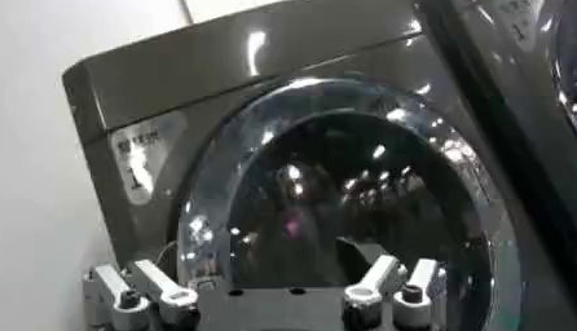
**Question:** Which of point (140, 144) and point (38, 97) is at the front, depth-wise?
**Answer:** point (140, 144)

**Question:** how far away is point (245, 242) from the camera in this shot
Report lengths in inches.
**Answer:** 26.4 inches

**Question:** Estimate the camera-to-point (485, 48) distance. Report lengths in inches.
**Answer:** 33.1 inches

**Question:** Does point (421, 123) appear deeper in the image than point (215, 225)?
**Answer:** yes

